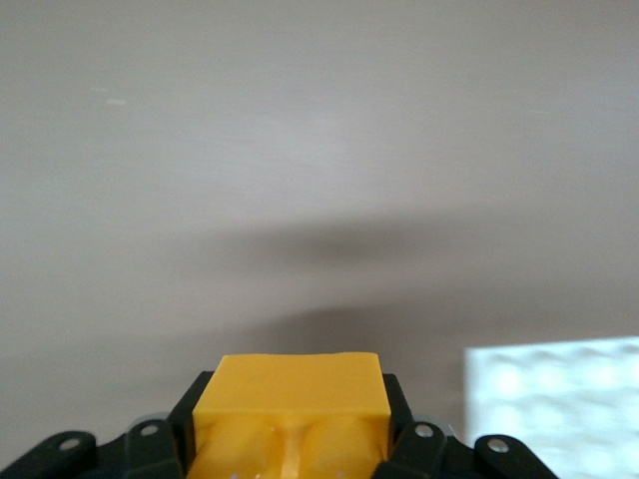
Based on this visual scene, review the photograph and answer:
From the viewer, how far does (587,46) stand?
0.249 m

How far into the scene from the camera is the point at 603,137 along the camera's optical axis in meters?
0.257

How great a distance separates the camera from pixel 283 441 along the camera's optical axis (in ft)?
0.386

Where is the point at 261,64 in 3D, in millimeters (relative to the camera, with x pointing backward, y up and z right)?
(-246, 115, -39)

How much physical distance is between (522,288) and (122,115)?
29.4 cm

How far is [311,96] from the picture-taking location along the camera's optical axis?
9.81 inches

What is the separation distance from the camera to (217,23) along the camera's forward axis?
24.2 centimetres

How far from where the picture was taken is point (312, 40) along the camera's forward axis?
0.244m

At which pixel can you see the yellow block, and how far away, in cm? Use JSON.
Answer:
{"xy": [291, 402], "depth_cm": 12.4}

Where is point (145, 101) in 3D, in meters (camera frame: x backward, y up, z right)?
(-0.247, 0.092, -0.114)

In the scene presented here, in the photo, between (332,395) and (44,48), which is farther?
(44,48)

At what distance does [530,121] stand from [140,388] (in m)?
0.325

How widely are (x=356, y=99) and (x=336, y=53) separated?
3.1cm

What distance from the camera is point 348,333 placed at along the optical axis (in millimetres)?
272

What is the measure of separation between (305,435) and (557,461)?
0.256 meters

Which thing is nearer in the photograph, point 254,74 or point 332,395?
point 332,395

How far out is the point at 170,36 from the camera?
242mm

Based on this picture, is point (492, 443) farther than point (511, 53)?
No
